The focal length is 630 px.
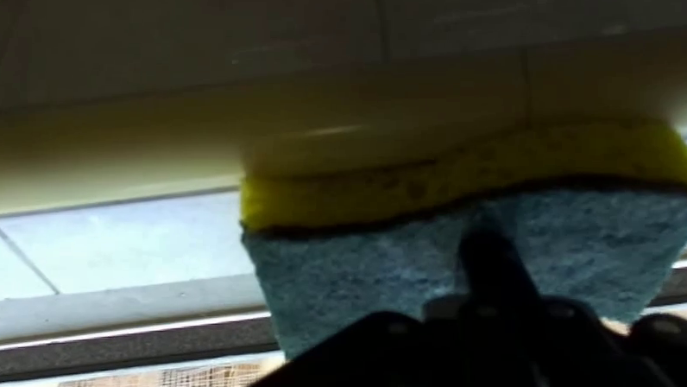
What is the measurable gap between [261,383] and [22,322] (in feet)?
0.808

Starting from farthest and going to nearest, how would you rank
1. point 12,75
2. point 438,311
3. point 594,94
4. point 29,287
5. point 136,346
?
point 136,346
point 29,287
point 12,75
point 594,94
point 438,311

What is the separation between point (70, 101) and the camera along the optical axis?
0.554 ft

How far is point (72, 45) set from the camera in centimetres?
18.4

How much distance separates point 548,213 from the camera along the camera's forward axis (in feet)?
0.508

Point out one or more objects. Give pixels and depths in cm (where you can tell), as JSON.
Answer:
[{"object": "window seal", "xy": [149, 243]}, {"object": "yellow sponge", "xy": [389, 260], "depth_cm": 16.4}]

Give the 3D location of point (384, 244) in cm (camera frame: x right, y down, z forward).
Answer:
(1.0, 1.3, 16.0)

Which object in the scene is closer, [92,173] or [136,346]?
[92,173]

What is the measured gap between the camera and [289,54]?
0.562 feet

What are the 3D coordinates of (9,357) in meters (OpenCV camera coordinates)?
(-0.168, 0.082, 0.322)

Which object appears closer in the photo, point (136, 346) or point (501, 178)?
point (501, 178)

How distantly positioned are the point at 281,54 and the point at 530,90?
66mm

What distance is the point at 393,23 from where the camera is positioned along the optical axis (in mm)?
175

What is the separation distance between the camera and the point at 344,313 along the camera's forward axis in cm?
17.9

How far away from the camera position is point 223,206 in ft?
0.573

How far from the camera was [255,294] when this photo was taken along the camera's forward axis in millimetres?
295

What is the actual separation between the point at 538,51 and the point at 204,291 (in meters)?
0.189

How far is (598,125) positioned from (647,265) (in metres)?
0.043
